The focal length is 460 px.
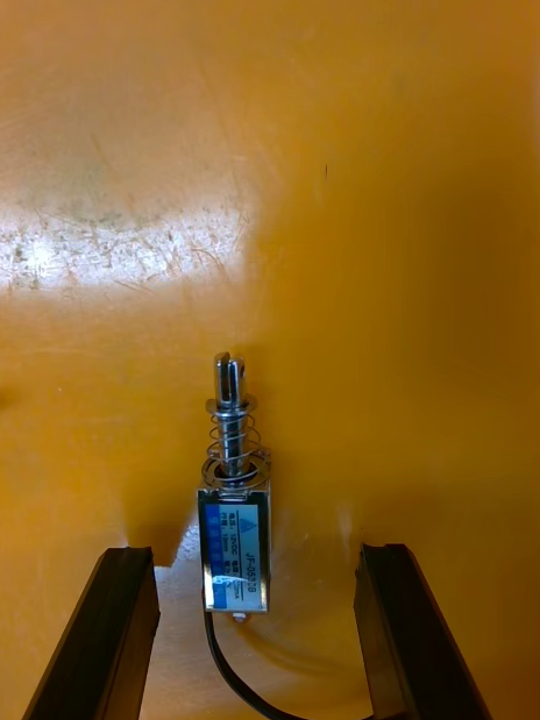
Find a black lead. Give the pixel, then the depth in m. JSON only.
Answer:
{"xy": [217, 651], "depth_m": 0.108}

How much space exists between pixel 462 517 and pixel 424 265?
5.9cm

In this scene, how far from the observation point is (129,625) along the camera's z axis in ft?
0.266

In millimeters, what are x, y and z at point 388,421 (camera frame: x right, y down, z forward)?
(25, 13, 99)

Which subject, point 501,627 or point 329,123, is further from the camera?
point 501,627

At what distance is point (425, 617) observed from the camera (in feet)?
0.265

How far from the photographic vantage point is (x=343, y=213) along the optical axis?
0.087 meters

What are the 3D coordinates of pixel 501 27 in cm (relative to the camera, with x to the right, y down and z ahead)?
(4.1, -5.9, 7.9)

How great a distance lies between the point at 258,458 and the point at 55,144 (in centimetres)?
7.2

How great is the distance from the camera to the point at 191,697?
0.121 m

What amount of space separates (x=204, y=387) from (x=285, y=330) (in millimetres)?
21

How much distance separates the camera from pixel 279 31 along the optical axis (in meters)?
0.079

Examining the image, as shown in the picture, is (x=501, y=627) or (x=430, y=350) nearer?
(x=430, y=350)

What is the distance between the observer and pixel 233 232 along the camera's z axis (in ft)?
0.289

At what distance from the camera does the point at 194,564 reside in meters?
0.109

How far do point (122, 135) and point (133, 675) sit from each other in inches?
3.92

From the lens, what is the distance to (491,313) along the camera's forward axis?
0.305 feet
